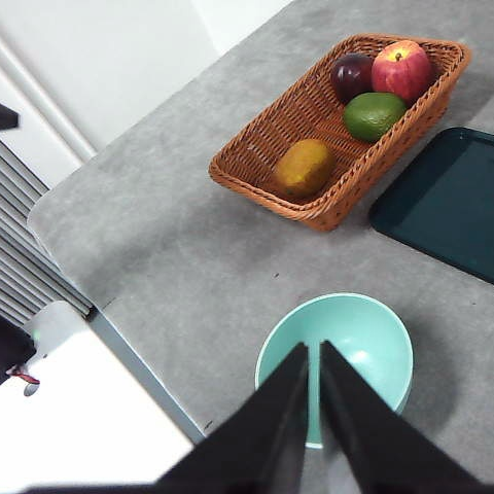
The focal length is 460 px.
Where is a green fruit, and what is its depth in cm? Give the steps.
Pixel: (371, 113)
Edges: (351, 133), (391, 93)
Size in pixels = √((391 - 351)² + (133 - 93)²) = 57 px
Real size ≈ 6.1 cm
Distance = focal length × real size / size in pixels = 460 × 6.1 / 57 = 49.2 cm
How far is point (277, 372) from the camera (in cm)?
10.3
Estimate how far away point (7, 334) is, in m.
0.501
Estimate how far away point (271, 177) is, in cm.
57.6
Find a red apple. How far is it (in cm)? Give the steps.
Pixel: (402, 72)
Edges: (393, 93), (415, 43)
Size in pixels = √((415 - 393)² + (93 - 43)²) = 55 px
Real size ≈ 6.3 cm
Distance = focal length × real size / size in pixels = 460 × 6.3 / 55 = 52.7 cm
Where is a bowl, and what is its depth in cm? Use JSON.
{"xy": [366, 331], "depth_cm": 38.0}
